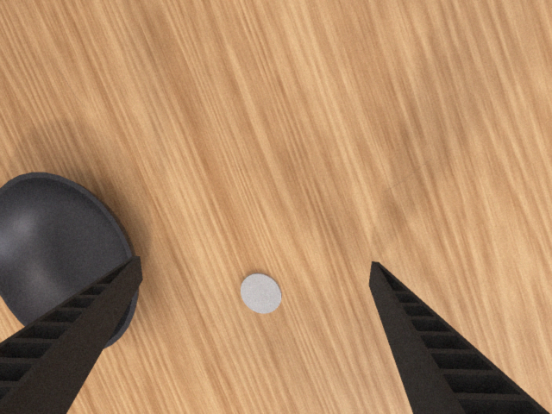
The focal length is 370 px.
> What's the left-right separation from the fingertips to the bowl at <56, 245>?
About 13.0 centimetres left, I think.
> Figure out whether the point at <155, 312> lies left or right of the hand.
Hmm, left.
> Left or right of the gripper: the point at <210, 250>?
Left for the point at <210, 250>.
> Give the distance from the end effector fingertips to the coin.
Roughly 3.2 centimetres.
